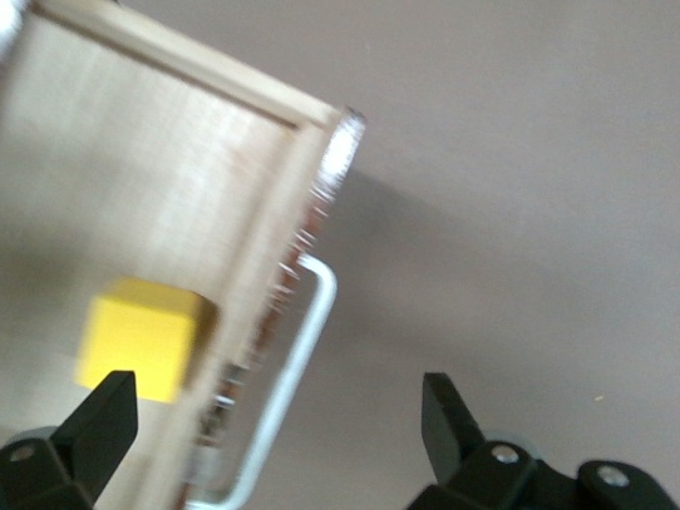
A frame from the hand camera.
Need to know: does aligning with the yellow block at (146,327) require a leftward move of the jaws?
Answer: yes
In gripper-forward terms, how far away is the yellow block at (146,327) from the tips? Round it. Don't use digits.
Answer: seven centimetres
